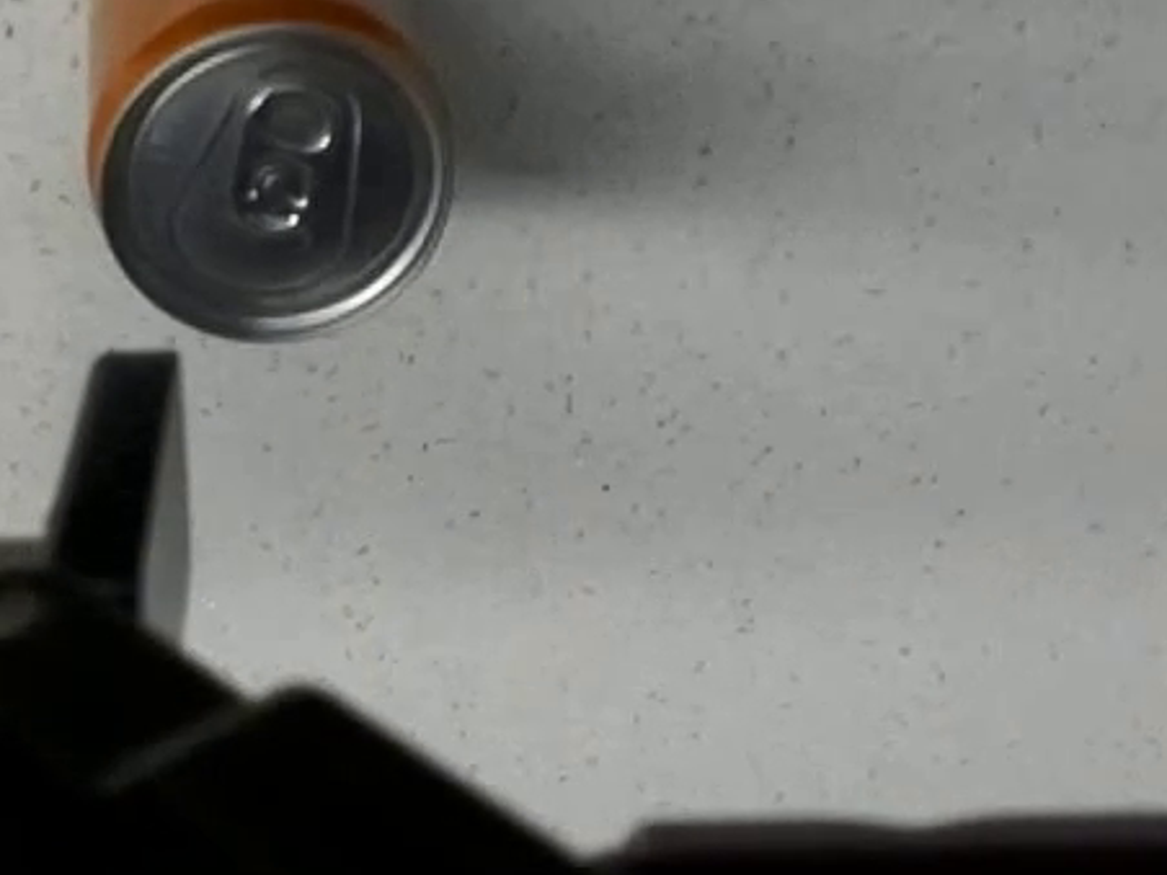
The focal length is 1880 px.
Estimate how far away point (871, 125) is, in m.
0.41
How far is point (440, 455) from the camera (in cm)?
43.8
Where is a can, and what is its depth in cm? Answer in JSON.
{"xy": [269, 114], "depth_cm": 27.9}
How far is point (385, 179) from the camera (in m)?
0.29
